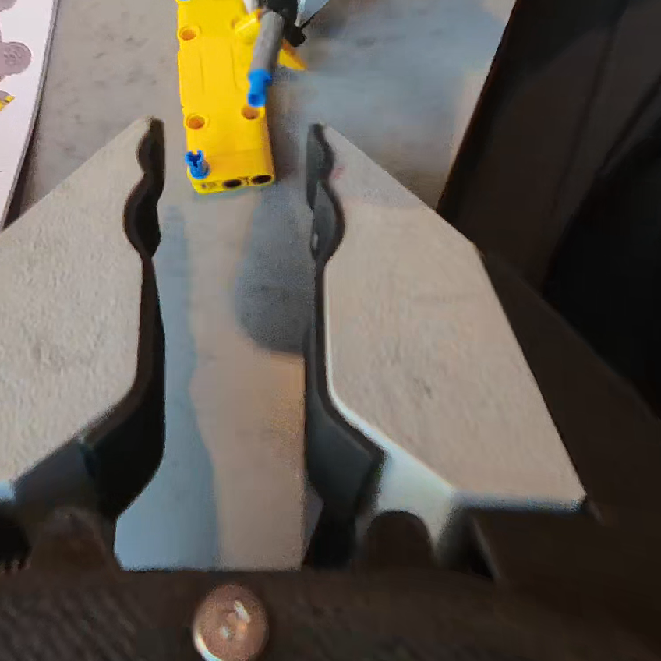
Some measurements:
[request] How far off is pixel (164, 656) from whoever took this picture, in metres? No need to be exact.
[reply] about 0.05 m
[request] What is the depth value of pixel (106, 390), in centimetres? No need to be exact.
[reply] about 7 cm
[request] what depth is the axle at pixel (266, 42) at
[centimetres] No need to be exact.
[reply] about 15 cm
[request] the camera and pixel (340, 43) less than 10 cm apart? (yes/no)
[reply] no
